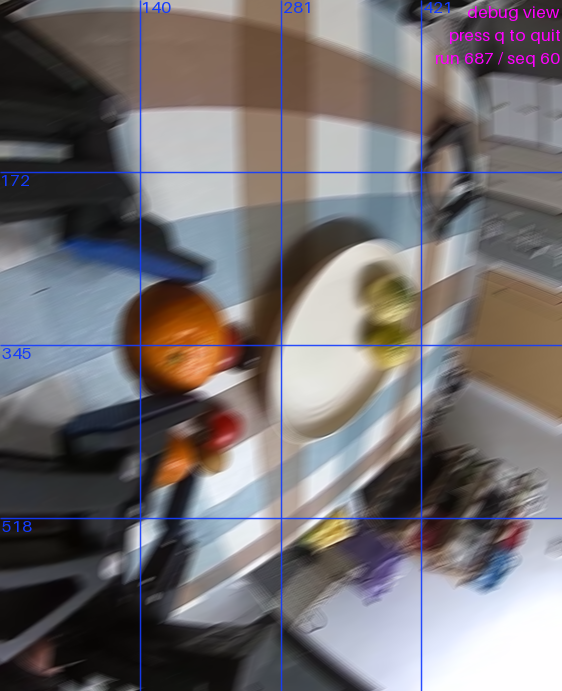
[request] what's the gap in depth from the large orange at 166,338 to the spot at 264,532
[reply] 29.9 cm
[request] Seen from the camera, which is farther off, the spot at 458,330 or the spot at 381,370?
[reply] the spot at 458,330
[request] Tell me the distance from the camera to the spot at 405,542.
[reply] 138.9 cm
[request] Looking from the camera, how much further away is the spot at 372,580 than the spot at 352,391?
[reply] 79.4 cm
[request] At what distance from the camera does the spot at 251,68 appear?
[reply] 15.8 cm
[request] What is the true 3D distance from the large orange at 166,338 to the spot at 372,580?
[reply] 153.2 cm
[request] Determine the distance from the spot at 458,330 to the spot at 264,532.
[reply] 210.1 cm
